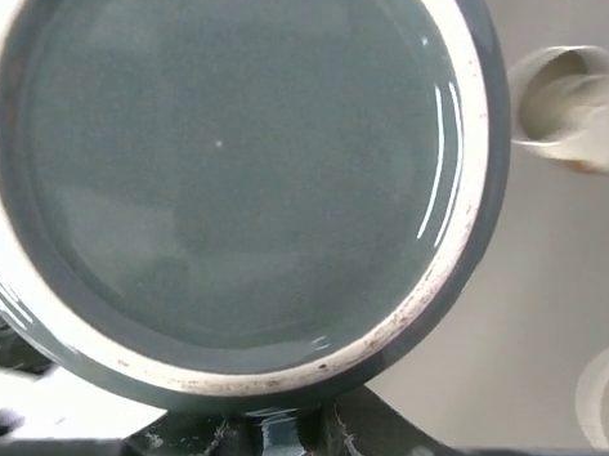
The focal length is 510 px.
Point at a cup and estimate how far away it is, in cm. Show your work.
Position in the image: (577, 107)
Edge pixels: (575, 46), (583, 171)
Size in the image = √((583 − 575)² + (171 − 46)²) = 125 px
True size ≈ 10.0 cm
Depth = focal length × true size ÷ size in the image = 510 × 10.0 ÷ 125 = 40.8 cm
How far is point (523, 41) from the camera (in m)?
0.51
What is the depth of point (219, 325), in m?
0.08
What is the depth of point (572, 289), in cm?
41.6
